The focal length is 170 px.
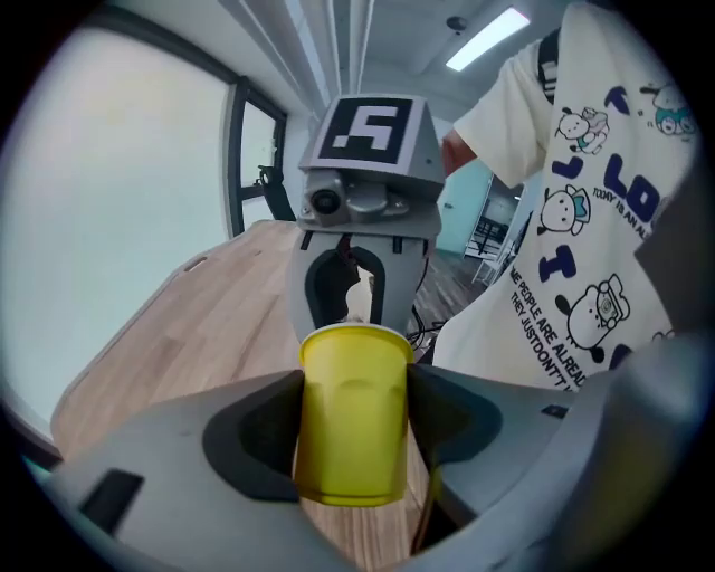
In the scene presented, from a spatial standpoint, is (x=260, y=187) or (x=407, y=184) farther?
(x=260, y=187)

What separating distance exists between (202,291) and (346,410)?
1.765 ft

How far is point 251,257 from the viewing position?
1.903 ft

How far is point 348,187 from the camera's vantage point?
0.100 metres

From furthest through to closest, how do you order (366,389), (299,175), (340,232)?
(299,175) > (340,232) > (366,389)

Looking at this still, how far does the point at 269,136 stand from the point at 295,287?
2055mm

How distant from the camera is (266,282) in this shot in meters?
0.471

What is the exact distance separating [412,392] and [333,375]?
1.66 inches

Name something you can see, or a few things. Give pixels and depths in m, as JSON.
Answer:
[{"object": "cup", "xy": [352, 415], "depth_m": 0.059}]

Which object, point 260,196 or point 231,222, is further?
point 260,196

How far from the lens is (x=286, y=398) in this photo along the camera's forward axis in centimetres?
6.0

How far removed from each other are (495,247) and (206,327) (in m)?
4.730

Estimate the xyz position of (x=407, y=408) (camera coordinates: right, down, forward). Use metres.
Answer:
(0.027, 0.065, 0.072)

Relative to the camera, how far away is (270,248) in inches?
26.34

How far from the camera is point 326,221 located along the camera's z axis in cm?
11.1

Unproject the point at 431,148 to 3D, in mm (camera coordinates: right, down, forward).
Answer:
(42, -73, 73)

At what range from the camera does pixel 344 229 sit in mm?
113

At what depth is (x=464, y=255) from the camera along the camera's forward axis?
10.790 feet
